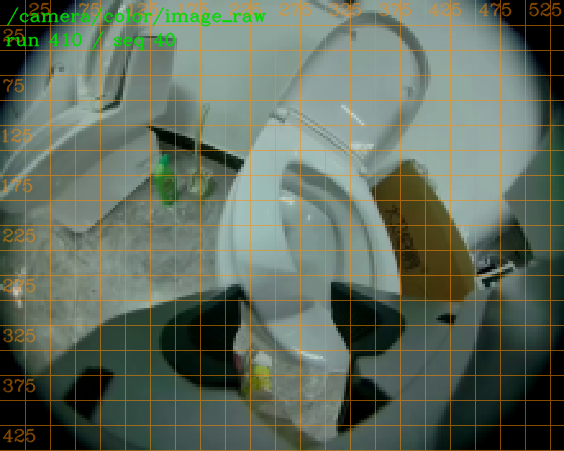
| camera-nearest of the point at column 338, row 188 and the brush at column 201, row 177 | The point at column 338, row 188 |
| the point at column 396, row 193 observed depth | 58.3cm |
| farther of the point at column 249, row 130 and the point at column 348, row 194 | The point at column 249, row 130 |
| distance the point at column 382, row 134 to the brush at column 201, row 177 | 74.1cm |
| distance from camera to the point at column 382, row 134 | 34.1cm |
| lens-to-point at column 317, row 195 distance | 41.3cm |
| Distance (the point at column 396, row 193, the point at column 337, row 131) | 50.5cm |
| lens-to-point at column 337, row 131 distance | 36.1cm |
